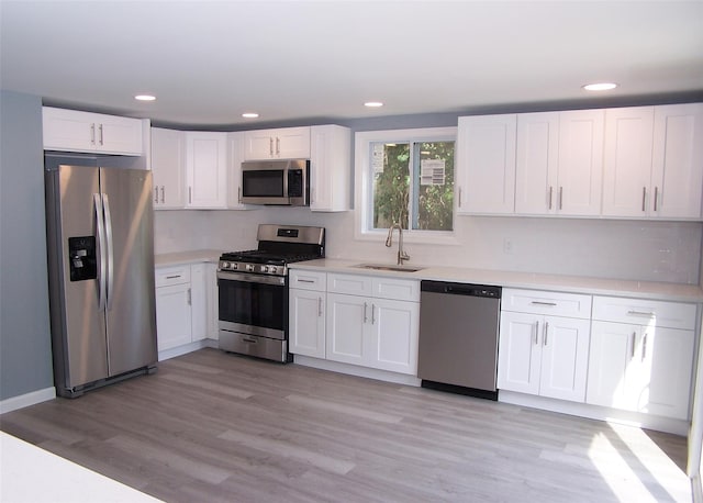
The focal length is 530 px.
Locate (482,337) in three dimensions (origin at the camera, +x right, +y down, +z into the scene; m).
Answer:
(0.99, 0.65, 4.02)

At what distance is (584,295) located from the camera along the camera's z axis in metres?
3.70

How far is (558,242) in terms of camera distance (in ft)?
14.2

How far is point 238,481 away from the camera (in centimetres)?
289

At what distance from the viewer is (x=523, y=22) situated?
227 centimetres

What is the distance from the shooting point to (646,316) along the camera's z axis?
3.53 meters

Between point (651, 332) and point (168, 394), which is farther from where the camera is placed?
point (168, 394)

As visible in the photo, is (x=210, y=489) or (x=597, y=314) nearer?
(x=210, y=489)

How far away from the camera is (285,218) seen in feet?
18.6

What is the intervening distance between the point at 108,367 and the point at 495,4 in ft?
12.4

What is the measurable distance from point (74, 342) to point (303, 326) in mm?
1848

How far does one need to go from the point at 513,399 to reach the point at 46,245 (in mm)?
3688

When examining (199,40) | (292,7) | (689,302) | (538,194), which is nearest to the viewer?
(292,7)

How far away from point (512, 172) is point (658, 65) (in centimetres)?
136

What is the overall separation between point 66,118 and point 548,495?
165 inches

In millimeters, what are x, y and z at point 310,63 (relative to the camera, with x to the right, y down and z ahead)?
(-231, -1056, 2990)

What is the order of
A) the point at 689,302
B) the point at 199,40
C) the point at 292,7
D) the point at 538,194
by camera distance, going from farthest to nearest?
the point at 538,194, the point at 689,302, the point at 199,40, the point at 292,7

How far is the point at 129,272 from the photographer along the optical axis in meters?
4.34

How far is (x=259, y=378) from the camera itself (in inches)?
180

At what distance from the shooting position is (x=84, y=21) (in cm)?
232

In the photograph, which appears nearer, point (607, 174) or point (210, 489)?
point (210, 489)

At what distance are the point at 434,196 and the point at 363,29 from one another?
2.68 meters

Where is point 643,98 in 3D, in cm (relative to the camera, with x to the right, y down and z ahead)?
(213, -112, 391)
